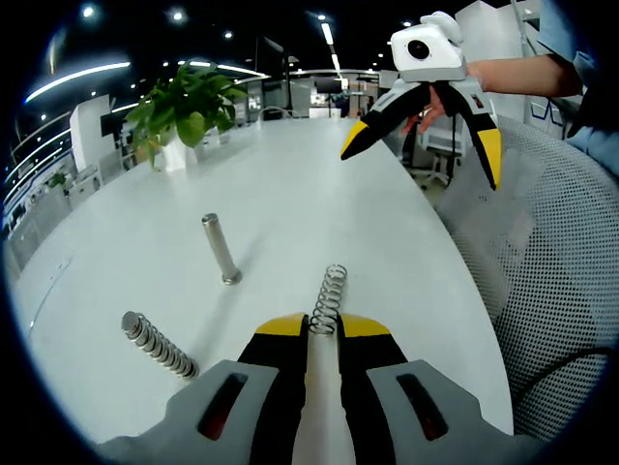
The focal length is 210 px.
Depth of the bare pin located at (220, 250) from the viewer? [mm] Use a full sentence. The bare pin located at (220, 250) lies at roughly 131 mm from the camera.
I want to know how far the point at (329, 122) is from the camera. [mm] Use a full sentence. In this image, the depth of the point at (329, 122) is roughly 1086 mm.
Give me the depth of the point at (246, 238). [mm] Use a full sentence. The depth of the point at (246, 238) is 196 mm.
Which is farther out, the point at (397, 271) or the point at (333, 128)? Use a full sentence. Given the point at (397, 271) and the point at (333, 128), the farther one from the lens is the point at (333, 128).
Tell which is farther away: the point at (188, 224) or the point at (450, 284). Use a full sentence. In this photo, of the point at (188, 224) and the point at (450, 284), the more distant one is the point at (188, 224).
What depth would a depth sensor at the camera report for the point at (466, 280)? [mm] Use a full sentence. Relative to the camera, the point at (466, 280) sits at a depth of 137 mm.
